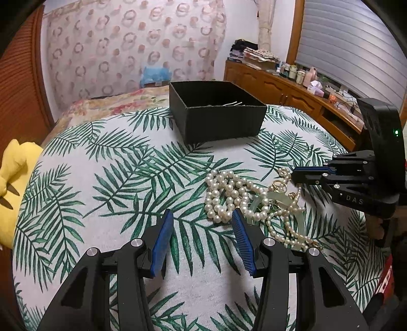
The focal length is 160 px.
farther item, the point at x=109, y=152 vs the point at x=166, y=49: the point at x=166, y=49
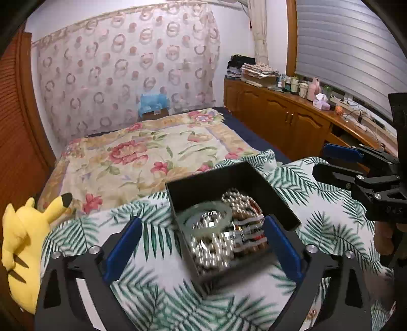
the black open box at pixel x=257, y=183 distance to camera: 21.9 centimetres
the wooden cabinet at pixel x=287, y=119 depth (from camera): 121.1 centimetres
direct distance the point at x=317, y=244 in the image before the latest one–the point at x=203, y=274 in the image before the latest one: 12.9 centimetres
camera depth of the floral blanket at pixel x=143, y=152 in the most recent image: 87.4 centimetres
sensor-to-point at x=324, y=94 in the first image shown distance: 101.9 centimetres
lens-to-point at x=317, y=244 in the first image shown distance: 12.7 centimetres
